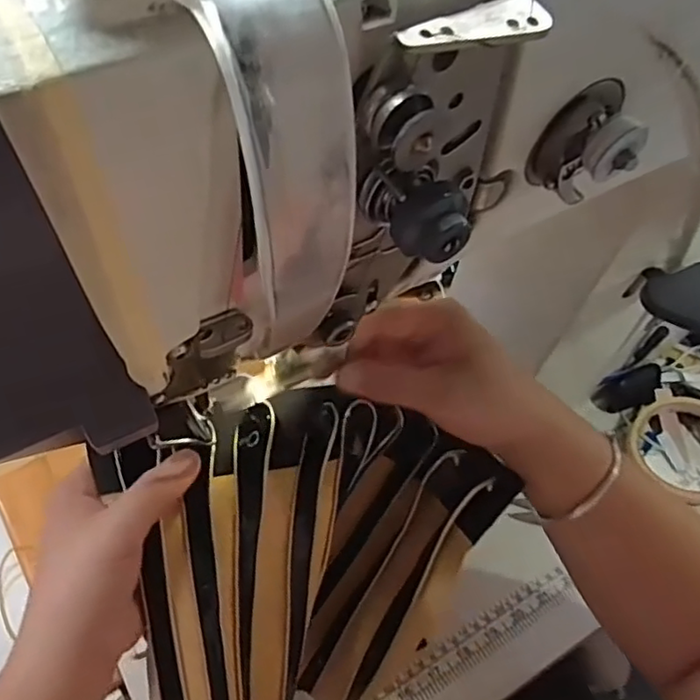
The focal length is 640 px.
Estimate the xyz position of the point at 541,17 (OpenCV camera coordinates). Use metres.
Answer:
(0.045, -0.079, 0.160)

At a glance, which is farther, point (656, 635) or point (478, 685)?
point (478, 685)

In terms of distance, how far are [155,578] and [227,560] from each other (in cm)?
3.7

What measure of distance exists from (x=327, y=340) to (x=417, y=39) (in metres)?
0.104

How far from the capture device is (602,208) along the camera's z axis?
353mm

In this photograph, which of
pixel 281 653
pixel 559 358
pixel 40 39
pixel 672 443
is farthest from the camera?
pixel 559 358

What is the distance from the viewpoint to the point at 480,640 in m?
0.447

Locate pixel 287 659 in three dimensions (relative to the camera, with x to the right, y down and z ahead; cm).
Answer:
(-3.6, 17.6, 35.1)

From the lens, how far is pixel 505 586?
0.474 m

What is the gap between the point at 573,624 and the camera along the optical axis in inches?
17.86

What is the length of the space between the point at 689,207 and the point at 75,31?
32.4cm

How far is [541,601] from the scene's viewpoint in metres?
0.466

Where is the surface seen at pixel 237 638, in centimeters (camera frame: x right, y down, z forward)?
(-6.0, 15.4, 32.6)

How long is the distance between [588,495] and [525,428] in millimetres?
57

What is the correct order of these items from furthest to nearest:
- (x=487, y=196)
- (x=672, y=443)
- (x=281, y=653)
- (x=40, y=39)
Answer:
(x=672, y=443) → (x=281, y=653) → (x=487, y=196) → (x=40, y=39)

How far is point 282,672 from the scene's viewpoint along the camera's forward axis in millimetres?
350

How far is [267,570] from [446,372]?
0.470ft

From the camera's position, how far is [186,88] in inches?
5.50

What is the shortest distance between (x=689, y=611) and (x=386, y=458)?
19.1 centimetres

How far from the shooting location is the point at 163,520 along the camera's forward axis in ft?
1.025

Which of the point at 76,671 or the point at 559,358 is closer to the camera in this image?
the point at 76,671

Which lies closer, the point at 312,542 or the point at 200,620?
the point at 200,620

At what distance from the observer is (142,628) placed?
307 millimetres
